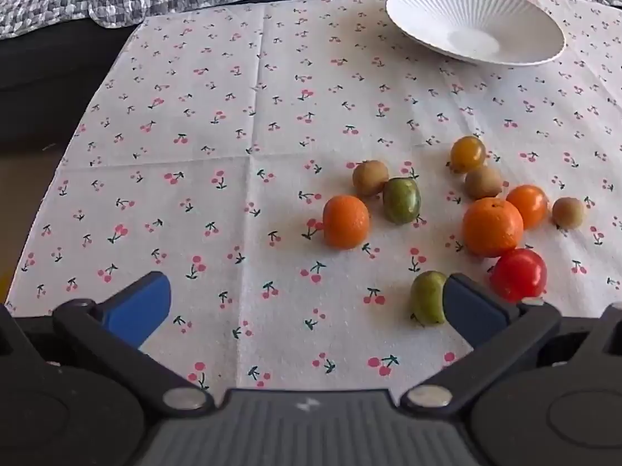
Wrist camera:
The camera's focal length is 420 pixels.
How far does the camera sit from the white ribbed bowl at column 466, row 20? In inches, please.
Roughly 18.7 inches from the viewpoint.
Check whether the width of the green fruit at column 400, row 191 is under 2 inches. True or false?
true
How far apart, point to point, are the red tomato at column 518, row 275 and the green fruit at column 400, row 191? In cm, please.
About 10.1 centimeters.
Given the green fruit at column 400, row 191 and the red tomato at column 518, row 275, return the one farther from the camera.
The green fruit, I'd say.
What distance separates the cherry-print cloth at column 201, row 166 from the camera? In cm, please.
About 34.6 centimeters.
